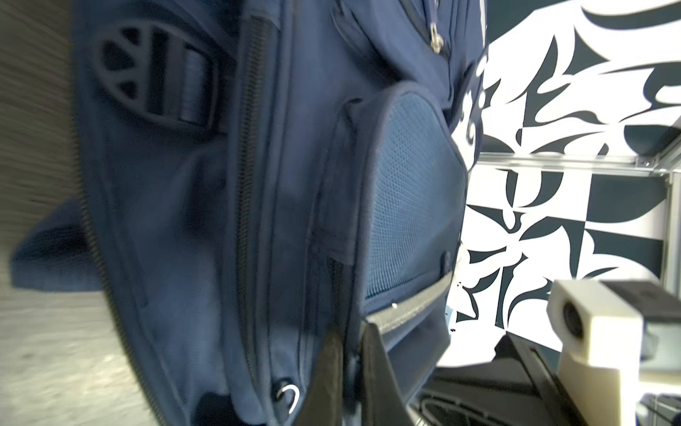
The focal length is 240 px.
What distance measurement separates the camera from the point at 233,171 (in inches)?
3.37

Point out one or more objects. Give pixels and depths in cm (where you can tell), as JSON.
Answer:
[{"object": "grey strip", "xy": [408, 306]}, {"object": "bag", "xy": [185, 220], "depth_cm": 9.8}]

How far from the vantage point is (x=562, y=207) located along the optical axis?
26.84 inches

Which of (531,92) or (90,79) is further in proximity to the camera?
(531,92)

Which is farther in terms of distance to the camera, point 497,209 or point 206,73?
point 497,209

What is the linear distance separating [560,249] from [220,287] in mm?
855

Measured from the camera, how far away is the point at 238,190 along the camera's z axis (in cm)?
8.6

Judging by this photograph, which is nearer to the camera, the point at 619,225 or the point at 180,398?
the point at 180,398

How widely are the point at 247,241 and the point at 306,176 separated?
1.26 inches

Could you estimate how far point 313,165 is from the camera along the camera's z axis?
0.10 meters

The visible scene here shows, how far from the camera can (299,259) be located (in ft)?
0.30

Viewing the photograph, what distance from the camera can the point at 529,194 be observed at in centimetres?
73.3

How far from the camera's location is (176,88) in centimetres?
8.8

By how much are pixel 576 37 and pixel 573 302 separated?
18.61 inches

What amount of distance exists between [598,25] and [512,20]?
0.393 feet

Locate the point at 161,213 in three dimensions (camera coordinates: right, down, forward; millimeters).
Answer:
(-73, 3, 93)

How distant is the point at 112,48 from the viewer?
0.08m

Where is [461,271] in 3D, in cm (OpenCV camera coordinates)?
(37.1, 20.4, 78.1)
